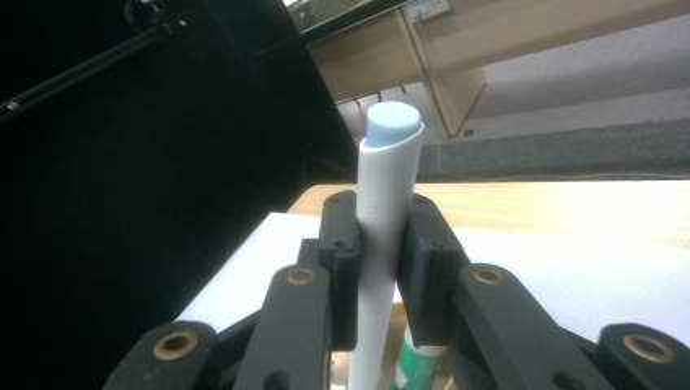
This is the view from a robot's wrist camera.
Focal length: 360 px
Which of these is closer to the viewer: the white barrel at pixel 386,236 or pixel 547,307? The white barrel at pixel 386,236
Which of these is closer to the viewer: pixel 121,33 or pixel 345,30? Pixel 121,33
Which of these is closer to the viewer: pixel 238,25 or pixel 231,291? Pixel 231,291
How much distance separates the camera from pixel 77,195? Roughly 101.0 cm
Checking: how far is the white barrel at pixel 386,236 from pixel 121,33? Roughly 134.2 cm
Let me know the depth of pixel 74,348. Roughly 100.4 cm
